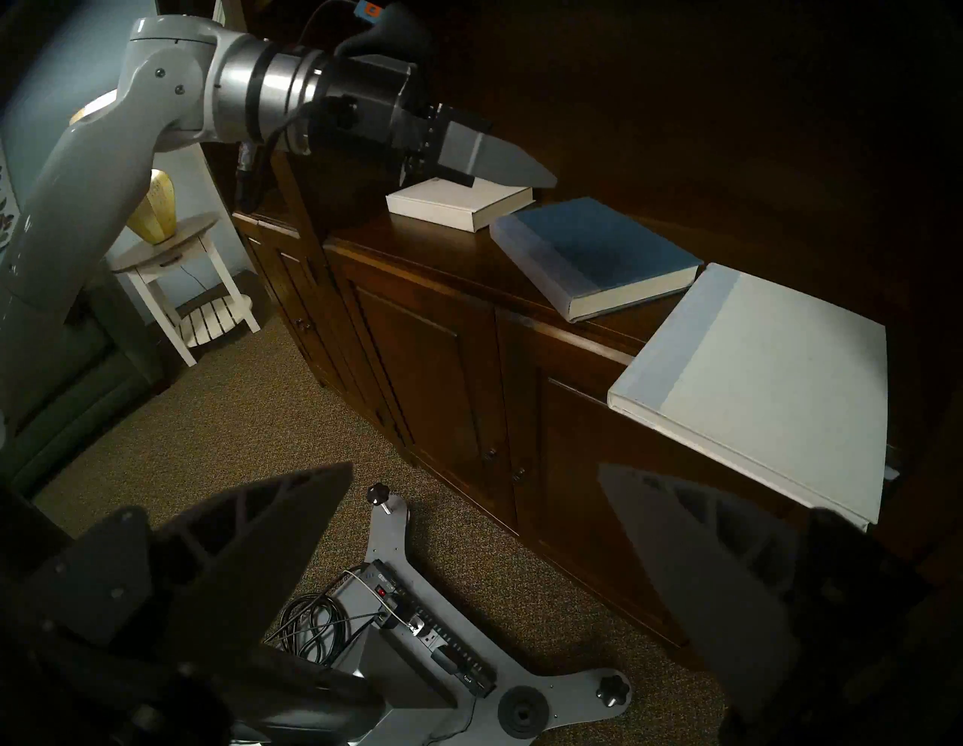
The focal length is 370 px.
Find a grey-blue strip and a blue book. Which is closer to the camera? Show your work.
Grey-blue strip: pixel (663, 358), depth ≈ 28.5 cm
Blue book: pixel (596, 263), depth ≈ 38.7 cm
Compare the depths: 28.5 < 38.7
Closer to the camera: grey-blue strip
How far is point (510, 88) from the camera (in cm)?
54.3
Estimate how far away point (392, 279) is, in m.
0.544
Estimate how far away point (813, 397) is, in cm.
23.3
